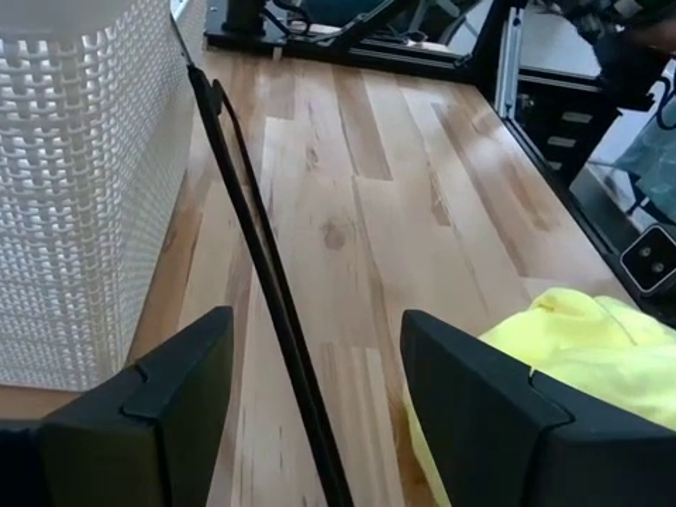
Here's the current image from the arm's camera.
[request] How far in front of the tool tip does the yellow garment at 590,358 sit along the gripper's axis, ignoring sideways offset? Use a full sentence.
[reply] To be level with the yellow garment at 590,358, the gripper must still advance 4.1in.
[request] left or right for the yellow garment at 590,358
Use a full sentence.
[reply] Relative to the end effector, the yellow garment at 590,358 falls on the right.
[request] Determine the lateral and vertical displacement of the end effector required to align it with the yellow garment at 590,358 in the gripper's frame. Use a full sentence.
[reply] The sideways and vertical offset from the gripper's axis to the yellow garment at 590,358 is 6.0in right and 2.9in down.
